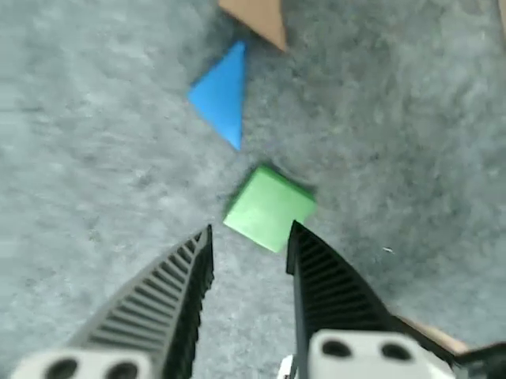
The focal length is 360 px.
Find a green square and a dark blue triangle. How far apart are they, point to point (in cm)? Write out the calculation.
Green square: at (267, 204), depth ~ 18.2 cm
Dark blue triangle: at (217, 95), depth ~ 16.8 cm
Offset in the image plane ~ 5.8 cm
Depth offset = 18.2 - 16.8 = 1.4 cm
Total distance = sqrt(offset in the image plane**2 + depth offset**2) = sqrt(5.8**2 + 1.4**2) = 6.0 cm
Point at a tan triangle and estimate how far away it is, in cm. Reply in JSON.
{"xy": [261, 15], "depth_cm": 15.5}
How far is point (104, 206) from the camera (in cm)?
19.4
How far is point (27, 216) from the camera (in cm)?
19.7
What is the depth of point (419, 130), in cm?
17.6
